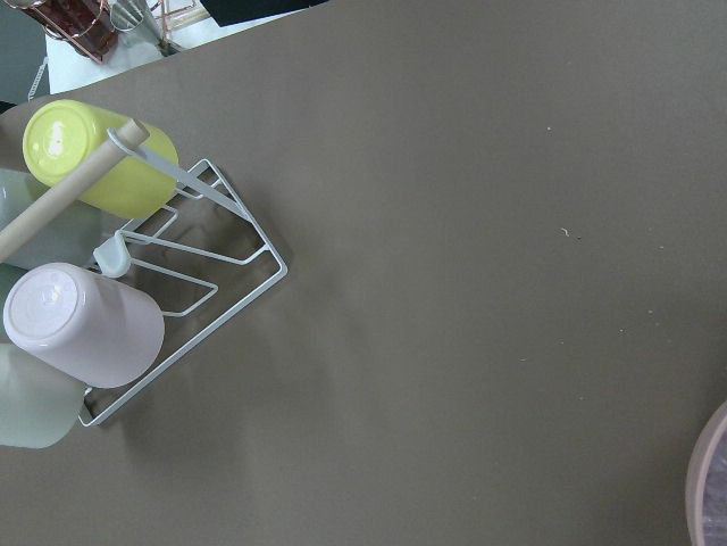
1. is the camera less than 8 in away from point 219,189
no
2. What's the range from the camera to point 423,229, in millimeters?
Point 423,229 sits about 437 mm away.
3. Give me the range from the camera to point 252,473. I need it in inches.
Around 17.2 in.
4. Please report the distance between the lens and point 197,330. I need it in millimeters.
Roughly 466 mm.
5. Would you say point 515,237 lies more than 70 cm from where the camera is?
no
